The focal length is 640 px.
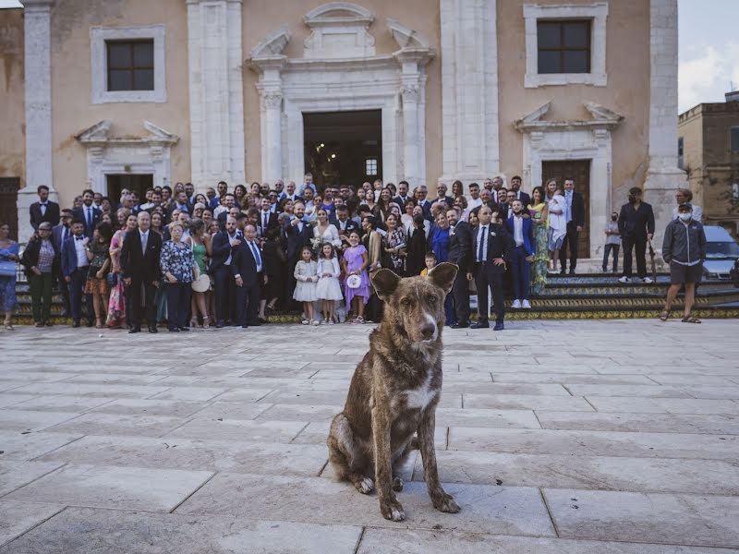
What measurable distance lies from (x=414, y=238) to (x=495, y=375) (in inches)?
226

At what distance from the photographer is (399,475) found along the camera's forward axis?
387cm

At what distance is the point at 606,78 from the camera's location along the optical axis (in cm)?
1938

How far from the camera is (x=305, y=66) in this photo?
19543mm

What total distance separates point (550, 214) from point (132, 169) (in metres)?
13.0

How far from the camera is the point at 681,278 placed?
39.5ft

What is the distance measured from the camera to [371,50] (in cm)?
1946

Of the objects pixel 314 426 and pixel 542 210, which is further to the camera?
pixel 542 210

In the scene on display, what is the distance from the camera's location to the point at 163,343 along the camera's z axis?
33.3ft

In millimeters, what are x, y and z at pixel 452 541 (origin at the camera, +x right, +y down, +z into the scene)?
(392, 1256, 3061)

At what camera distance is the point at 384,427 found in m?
3.40

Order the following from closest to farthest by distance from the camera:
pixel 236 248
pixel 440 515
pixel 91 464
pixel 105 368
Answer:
pixel 440 515, pixel 91 464, pixel 105 368, pixel 236 248

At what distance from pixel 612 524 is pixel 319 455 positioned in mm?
1909

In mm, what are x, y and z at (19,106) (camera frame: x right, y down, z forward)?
(-11193, -5455, 20372)

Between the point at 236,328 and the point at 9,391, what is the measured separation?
592cm

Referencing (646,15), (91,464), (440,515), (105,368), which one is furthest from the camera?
(646,15)

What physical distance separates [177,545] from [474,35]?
18503 millimetres

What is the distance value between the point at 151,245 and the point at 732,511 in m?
10.3

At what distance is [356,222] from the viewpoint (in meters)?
13.6

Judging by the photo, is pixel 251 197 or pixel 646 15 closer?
pixel 251 197

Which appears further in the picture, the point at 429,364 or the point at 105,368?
the point at 105,368

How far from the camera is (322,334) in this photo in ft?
36.4

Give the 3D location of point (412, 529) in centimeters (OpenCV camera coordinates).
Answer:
(21, 125, 319)
